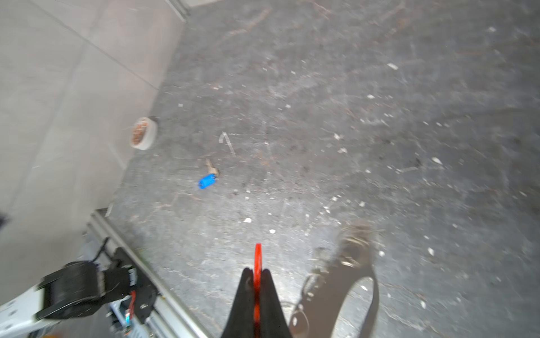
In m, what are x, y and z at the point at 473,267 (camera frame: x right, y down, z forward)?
(0.235, 0.100, 0.206)

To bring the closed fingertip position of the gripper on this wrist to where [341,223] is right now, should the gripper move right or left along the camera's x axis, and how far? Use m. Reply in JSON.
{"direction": "right", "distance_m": 0.124}

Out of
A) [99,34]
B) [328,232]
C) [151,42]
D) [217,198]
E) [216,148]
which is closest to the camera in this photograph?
[328,232]

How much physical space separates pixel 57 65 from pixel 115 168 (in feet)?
0.985

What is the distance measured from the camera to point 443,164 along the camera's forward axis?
0.238 metres

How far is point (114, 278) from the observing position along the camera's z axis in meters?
0.411

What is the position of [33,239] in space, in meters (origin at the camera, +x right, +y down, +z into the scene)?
(-0.637, 0.186, 0.537)

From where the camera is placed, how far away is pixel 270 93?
0.397 meters

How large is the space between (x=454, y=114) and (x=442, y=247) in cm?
15.8

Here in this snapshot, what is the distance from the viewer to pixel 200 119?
486 millimetres

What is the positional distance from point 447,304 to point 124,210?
0.685 metres

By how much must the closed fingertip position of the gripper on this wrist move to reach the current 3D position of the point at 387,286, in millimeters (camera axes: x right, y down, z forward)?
(164, 86, 141)

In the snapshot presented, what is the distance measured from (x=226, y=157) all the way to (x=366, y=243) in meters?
0.290

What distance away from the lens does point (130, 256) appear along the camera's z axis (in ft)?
1.568

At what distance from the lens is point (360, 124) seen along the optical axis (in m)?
0.296

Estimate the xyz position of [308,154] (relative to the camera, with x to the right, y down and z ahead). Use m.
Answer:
(0.087, -0.023, 0.325)

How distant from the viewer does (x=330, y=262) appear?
27.1cm

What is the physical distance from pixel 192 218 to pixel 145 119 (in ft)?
1.161

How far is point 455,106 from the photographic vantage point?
24.7 cm

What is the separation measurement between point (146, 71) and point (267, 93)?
514 millimetres

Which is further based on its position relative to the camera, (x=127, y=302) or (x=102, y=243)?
(x=102, y=243)

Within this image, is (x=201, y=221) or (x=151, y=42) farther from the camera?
(x=151, y=42)

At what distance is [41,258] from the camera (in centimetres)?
56.0

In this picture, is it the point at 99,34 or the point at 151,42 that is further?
the point at 151,42

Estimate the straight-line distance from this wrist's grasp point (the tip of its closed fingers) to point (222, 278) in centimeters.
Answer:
29.5

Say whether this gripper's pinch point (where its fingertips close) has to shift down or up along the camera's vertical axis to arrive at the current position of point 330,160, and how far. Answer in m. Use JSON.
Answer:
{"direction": "up", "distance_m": 0.063}

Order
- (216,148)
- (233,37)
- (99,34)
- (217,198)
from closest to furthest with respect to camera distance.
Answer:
(217,198)
(216,148)
(233,37)
(99,34)
